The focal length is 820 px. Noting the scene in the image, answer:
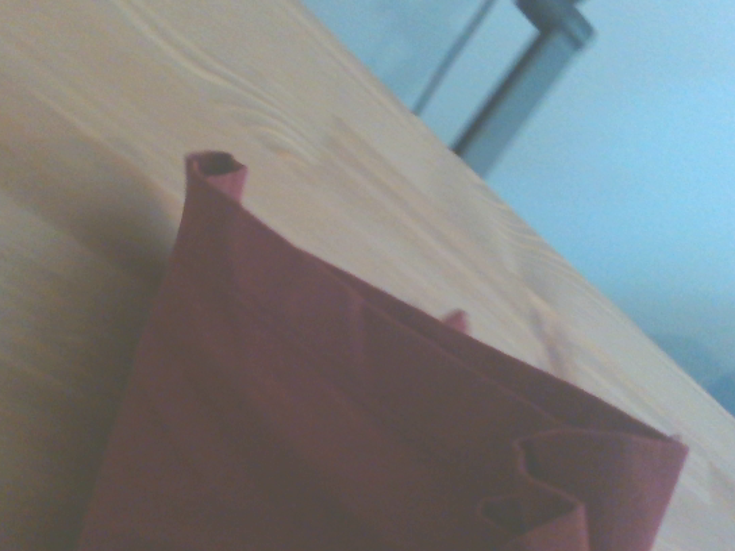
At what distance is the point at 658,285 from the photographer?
0.970m

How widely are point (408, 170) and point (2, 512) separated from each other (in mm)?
238

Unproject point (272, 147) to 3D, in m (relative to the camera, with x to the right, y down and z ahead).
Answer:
(-0.036, -0.048, 0.305)

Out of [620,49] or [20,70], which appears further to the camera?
[620,49]

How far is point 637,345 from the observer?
0.514m

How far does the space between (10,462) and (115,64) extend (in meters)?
0.131

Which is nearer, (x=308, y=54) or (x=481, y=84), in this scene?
(x=308, y=54)

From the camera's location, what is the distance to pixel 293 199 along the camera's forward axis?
12.02 inches

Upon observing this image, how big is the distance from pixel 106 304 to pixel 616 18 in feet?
1.947

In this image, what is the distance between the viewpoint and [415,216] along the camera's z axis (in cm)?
36.8

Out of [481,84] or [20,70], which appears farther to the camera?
[481,84]

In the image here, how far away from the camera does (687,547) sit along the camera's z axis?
1.562 ft

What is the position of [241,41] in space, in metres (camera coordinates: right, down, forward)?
(-0.048, -0.089, 0.311)

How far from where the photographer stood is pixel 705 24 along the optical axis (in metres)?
0.705

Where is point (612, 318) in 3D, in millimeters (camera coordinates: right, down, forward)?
(148, 26, 500)

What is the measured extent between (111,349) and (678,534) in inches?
14.81

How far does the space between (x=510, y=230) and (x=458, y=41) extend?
321 millimetres

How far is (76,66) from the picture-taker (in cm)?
24.8

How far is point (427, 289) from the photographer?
35.7cm

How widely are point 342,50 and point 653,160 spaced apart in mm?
552

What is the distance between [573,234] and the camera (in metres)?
0.909

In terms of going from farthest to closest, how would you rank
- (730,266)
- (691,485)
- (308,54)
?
(730,266) → (691,485) → (308,54)

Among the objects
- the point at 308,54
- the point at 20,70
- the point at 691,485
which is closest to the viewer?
the point at 20,70
